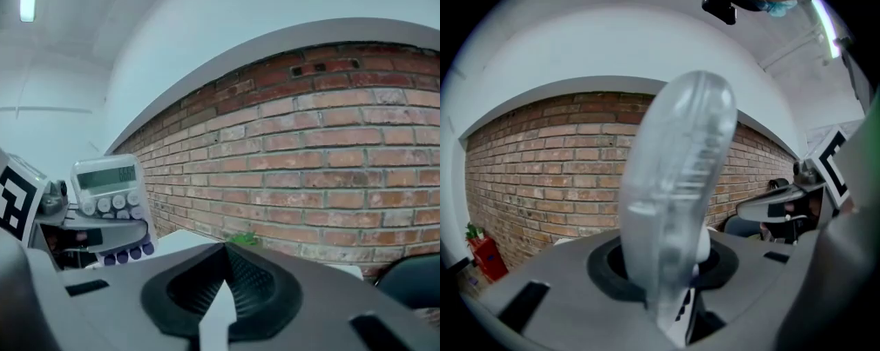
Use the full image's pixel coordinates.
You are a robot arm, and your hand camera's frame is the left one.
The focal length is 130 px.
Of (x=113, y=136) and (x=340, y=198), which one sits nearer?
(x=340, y=198)

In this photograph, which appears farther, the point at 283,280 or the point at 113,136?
the point at 113,136

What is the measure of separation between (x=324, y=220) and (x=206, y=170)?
18.48 inches

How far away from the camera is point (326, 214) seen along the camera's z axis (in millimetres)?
305

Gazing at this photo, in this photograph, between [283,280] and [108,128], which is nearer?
[283,280]

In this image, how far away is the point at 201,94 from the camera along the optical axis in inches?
21.81

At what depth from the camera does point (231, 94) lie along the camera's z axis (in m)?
0.465

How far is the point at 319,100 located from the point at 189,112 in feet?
1.787

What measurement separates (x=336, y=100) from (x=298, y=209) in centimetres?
34.5

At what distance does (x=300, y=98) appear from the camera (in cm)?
32.5

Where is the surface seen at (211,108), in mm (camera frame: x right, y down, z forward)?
(-39, -288, 527)

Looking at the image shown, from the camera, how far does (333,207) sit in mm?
294

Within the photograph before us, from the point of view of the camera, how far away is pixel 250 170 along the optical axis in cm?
44.4

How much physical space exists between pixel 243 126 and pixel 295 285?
465 millimetres

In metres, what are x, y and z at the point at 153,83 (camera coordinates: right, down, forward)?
(-0.346, -0.475, 0.557)

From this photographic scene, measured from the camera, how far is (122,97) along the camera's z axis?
0.905 metres

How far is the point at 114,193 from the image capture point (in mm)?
139
